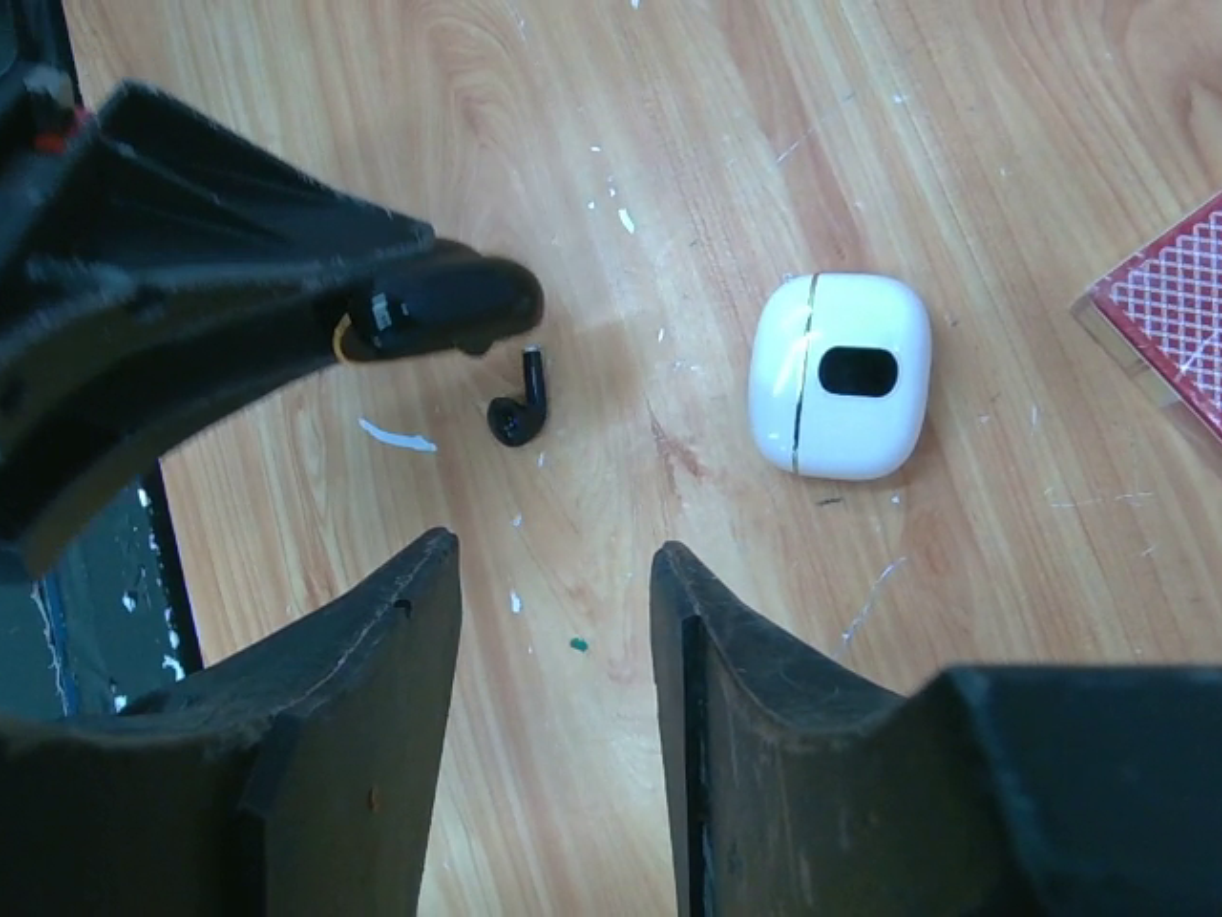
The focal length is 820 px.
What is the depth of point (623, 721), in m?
0.25
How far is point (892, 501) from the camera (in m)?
0.22
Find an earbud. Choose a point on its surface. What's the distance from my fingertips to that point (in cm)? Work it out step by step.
Where the fingertips would meet: at (552, 553), depth ~ 14.9 cm
Earbud: at (518, 419), depth ~ 25.6 cm
Forward = object depth - fingertip depth = 25.6 - 14.9 = 10.7 cm
Right of the fingertips ~ -1.5 cm
Down from the fingertips ~ -2.9 cm
Total distance = sqrt(forward**2 + right**2 + down**2) = sqrt(10.7**2 + (-1.5)**2 + (-2.9)**2) = 11.2 cm
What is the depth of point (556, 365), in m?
0.26
